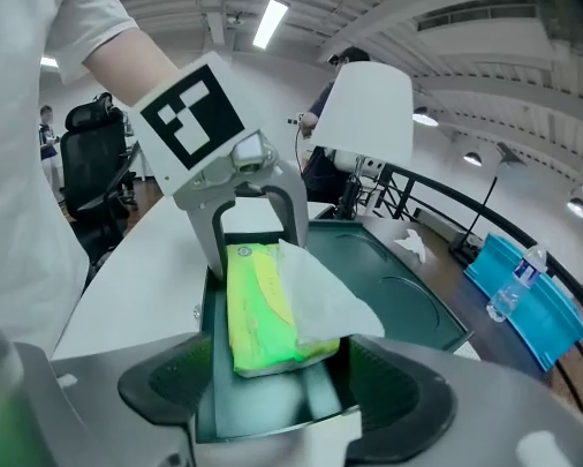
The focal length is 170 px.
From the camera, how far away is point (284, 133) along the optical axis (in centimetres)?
337.8

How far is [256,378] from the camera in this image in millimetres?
104

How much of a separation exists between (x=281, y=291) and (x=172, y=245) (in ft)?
0.859

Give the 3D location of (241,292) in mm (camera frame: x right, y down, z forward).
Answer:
(-45, 52, 145)

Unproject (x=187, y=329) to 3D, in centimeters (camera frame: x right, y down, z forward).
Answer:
(-11.7, 10.6, 15.8)

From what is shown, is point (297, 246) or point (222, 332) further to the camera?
point (297, 246)

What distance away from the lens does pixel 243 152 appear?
12.2 cm

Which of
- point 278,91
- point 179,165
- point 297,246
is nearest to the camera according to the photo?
point 179,165

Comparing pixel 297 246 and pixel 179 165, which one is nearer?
pixel 179 165

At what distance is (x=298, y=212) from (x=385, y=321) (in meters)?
0.140

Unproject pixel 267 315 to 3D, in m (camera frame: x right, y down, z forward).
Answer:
(-0.018, 0.065, 0.128)

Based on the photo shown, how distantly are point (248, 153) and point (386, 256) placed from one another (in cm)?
22.8

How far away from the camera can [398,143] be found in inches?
10.48

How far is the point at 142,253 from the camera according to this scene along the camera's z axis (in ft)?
0.817

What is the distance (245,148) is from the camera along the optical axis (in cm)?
12.2

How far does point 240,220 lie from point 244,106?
319mm

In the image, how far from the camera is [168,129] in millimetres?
89

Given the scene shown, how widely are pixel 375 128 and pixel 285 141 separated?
3.640 meters

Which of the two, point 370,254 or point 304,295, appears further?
point 370,254

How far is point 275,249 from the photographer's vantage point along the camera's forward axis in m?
0.200

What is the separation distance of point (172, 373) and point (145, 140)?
0.132 metres

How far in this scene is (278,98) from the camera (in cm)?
305.0

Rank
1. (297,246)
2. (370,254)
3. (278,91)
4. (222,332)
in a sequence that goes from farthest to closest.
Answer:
(278,91) > (370,254) > (297,246) > (222,332)
